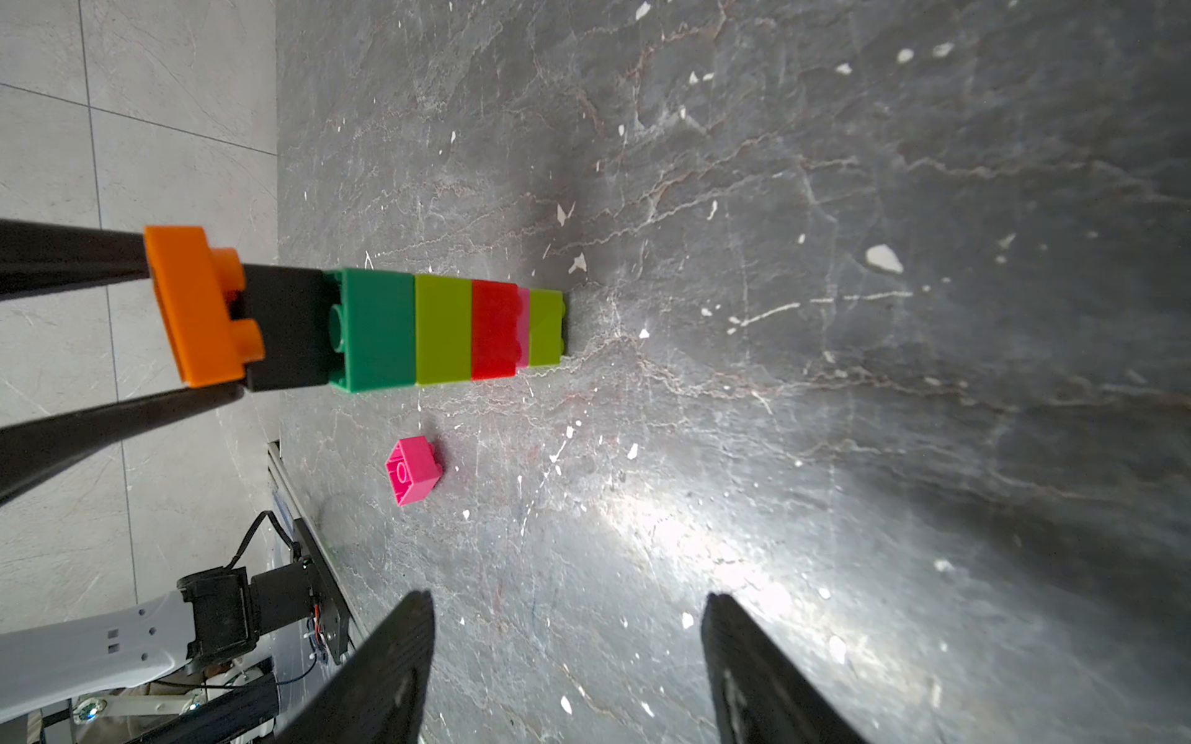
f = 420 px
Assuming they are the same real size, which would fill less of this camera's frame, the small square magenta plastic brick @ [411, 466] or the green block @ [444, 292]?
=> The small square magenta plastic brick.
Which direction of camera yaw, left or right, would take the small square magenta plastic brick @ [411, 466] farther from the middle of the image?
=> Right.
